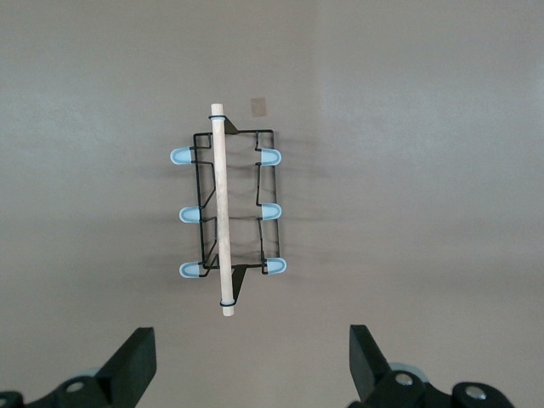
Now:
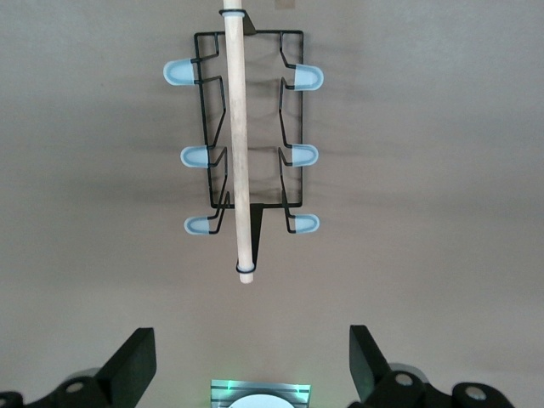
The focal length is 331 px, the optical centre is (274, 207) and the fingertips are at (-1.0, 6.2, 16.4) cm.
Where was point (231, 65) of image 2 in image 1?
[216, 148]
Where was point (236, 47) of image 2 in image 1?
[219, 137]
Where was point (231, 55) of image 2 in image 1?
[216, 143]
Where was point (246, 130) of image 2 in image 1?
[226, 192]
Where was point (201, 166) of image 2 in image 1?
[194, 222]
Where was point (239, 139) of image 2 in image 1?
[221, 198]
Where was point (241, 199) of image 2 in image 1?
[223, 243]
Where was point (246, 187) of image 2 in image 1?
[227, 234]
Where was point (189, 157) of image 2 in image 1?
[186, 215]
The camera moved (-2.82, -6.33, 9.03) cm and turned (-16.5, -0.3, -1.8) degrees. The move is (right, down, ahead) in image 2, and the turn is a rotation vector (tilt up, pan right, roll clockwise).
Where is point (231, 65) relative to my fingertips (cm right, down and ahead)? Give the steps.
Same point in image 1: (216, 148)
Lens distortion: small, but the shift is too small to rely on once the turn is undone
Estimated depth ≈ 24.8 cm
Right of the camera ≈ -3.3 cm
Down from the camera ≈ -10.8 cm
Offset = (right, down, depth) − fingertips = (-3.3, -10.8, 24.8) − (-1.0, 6.2, 16.4) = (-2.3, -17.0, 8.4) cm
Would the fingertips close on that exact spot? no
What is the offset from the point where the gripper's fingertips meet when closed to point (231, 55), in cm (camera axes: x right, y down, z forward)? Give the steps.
Same point in image 1: (216, 143)
Lens distortion: small
Corrected for the turn = (216, 143) rotated by (16.5, 0.3, 1.8) degrees = (216, 33)
Shift in y = 33 − 55 = -22 px
Pixels from centre = 33 − 207 = -174 px
Depth = (focal length × move down − pixels from centre × move ahead) ÷ shift = (331 × (-6.33) − (-174) × 9.03) ÷ (-22) = (-2095.23 − (-1571.22)) ÷ (-22) = -524.01 ÷ (-22) = 23.8 cm
Right of the camera = (x − centre x) × depth ÷ focal length = (231 − 274) × 23.8 ÷ 331 = -3.1 cm
Down from the camera = (y − centre y) × depth ÷ focal length = (55 − 207) × 23.8 ÷ 331 = -10.9 cm
Offset = (right, down, depth) − fingertips = (-3.1, -10.9, 23.8) − (-1.0, 6.2, 16.4) = (-2.1, -17.1, 7.4) cm
Would the fingertips close on that exact spot? no
